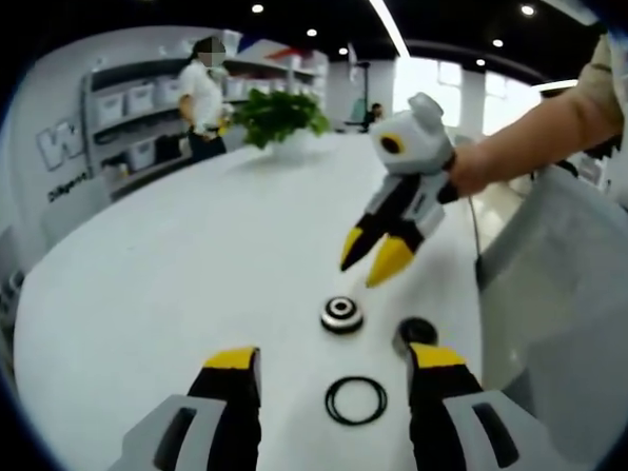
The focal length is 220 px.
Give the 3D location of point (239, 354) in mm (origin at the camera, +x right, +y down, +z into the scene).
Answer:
(-37, 57, 94)

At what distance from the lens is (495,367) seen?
0.507ft

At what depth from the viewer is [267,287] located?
0.261m

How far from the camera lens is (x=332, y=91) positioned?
14.142 feet

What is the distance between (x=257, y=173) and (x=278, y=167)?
0.087 metres

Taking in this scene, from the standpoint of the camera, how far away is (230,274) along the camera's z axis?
0.929 ft

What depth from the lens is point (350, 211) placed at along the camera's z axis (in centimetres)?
42.7

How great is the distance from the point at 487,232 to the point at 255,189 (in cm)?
213.3

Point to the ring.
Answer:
[329, 401]

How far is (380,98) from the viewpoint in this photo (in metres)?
4.197

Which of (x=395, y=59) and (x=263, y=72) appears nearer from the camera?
(x=263, y=72)

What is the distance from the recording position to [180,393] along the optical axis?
0.139m

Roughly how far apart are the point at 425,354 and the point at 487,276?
0.255 metres

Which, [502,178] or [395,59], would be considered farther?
[395,59]

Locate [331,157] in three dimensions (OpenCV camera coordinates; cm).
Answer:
(6.5, -30.6, 84.2)

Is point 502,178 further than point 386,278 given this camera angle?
Yes

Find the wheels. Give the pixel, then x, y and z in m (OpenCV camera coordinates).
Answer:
(341,315), at (0.025, 0.074, 0.196)

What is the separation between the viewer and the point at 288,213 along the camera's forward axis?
0.431 metres

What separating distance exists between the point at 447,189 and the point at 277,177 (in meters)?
0.528
